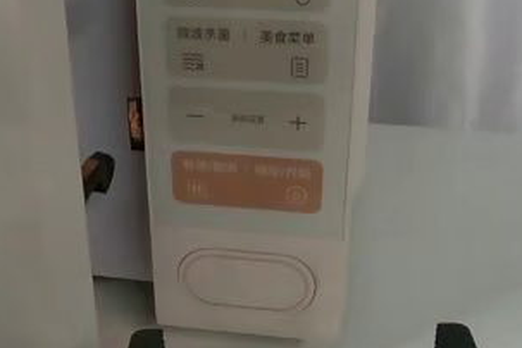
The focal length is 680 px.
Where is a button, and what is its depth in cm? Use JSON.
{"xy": [271, 281], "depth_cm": 27.9}
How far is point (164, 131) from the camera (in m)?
0.260
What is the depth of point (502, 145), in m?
0.498
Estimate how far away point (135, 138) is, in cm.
27.6
